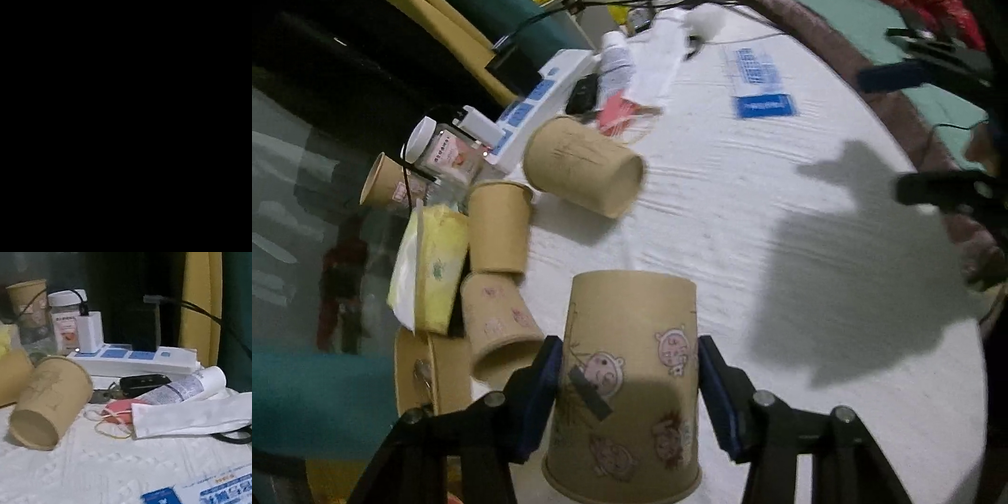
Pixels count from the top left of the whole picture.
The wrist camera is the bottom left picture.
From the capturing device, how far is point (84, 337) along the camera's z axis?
0.453 meters

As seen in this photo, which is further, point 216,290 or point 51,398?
point 216,290

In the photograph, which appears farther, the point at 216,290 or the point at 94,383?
the point at 216,290

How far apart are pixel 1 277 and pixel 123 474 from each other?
939 mm

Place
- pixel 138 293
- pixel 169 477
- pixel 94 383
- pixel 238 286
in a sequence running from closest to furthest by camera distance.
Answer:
pixel 169 477, pixel 94 383, pixel 238 286, pixel 138 293

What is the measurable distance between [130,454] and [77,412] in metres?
0.075

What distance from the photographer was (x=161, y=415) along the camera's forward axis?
12.20 inches

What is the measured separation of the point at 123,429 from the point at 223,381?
6.11 inches

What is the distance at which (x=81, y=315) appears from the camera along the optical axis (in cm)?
44.9

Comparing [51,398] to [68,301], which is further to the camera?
[68,301]

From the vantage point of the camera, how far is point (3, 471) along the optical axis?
25.5cm

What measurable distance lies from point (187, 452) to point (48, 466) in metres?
0.135

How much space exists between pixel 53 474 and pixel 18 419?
6.6 centimetres

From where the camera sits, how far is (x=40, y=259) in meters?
1.101

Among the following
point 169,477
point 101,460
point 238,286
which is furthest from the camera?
point 238,286

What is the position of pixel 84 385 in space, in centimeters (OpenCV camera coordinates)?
(-4.6, 0.9, 31.9)

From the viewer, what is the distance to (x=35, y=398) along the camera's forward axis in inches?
10.64

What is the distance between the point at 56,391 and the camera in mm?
284

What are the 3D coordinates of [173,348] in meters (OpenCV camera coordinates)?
(0.078, -0.049, 0.469)

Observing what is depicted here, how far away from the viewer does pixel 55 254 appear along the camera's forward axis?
1159 millimetres

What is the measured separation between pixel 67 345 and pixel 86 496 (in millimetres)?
334

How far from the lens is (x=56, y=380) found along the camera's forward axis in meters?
0.294

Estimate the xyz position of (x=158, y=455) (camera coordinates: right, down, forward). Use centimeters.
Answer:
(3.2, 7.2, 27.2)
